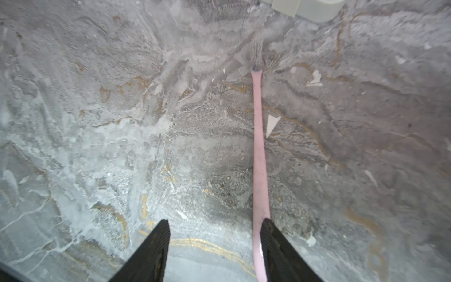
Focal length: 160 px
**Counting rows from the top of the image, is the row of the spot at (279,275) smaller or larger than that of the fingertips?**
The row number is larger for the spot at (279,275).

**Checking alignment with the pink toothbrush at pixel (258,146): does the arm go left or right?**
It's right for the pink toothbrush at pixel (258,146).

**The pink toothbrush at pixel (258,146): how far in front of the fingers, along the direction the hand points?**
That'd be 2.3 inches.

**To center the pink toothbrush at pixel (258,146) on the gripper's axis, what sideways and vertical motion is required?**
It's 1.4 inches right and 0.9 inches up in the gripper's frame.

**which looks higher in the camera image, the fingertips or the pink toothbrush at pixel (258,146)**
The pink toothbrush at pixel (258,146) is higher in the camera image.

